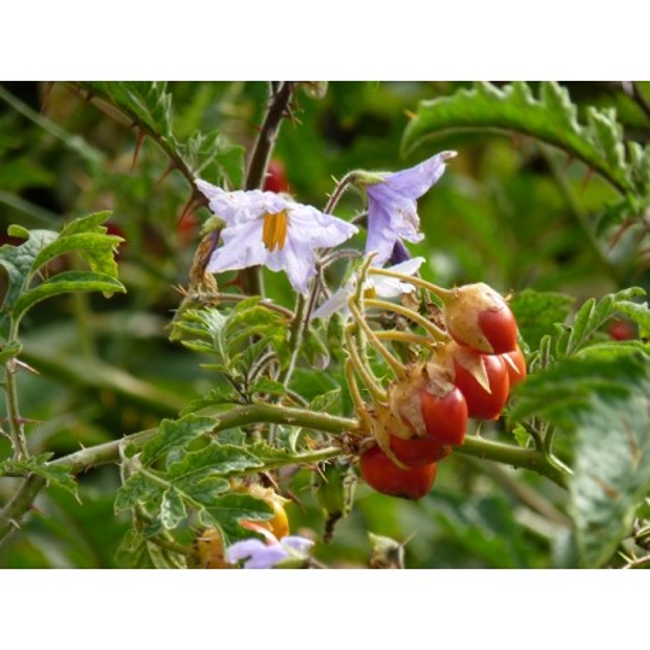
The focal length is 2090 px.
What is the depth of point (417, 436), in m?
0.44
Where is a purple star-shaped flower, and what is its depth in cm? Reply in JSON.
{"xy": [399, 206], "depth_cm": 49.2}
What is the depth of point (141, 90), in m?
0.55
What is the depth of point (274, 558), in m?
0.44
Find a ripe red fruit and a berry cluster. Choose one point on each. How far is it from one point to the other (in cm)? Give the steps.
Ripe red fruit: at (395, 476), depth ≈ 45.2 cm
Berry cluster: at (444, 392), depth ≈ 43.6 cm
Difference in the image plane ≈ 2.1 cm
Depth difference = 45.2 - 43.6 = 1.6 cm
Distance = √(difference in the image plane² + depth difference²) = √(2.1² + 1.6²) = 2.6 cm
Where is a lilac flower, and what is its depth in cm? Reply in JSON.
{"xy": [271, 233], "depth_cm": 49.4}
